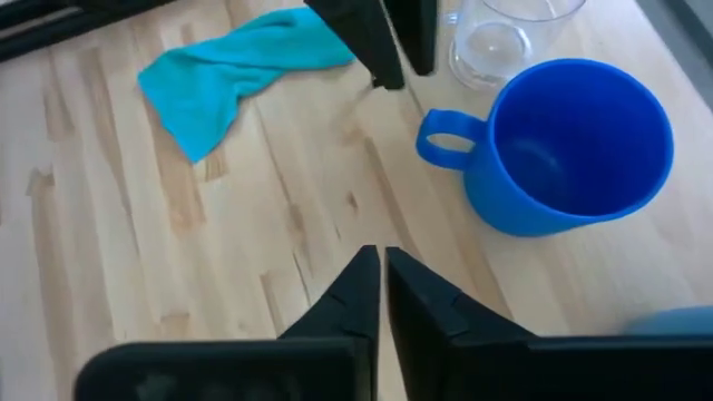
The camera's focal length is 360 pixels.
Find which of the mug at <574, 145> and the point at <206, 123> lies farther from the camera. Return JSON. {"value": "point at <206, 123>"}
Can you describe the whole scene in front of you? A light wooden tabletop holds a blue mug on the right, a clear glass vessel behind it, and a crumpled teal cloth toward the upper left. Part of a rounded light blue object shows at the right edge. Black gripper fingers reach in from the bottom, and more black gripper-like parts are visible at the top.
Can you tell me which is farther away, the point at <584, 324> or the point at <559, 86>? Return JSON. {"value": "point at <584, 324>"}
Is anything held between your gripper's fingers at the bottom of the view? No, nothing
What is the depth value of the point at <357, 87>? In inches, please. Roughly is fine. Return JSON. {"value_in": 18}
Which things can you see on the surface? Blue mug, clear glass, teal cloth, part of a light blue object
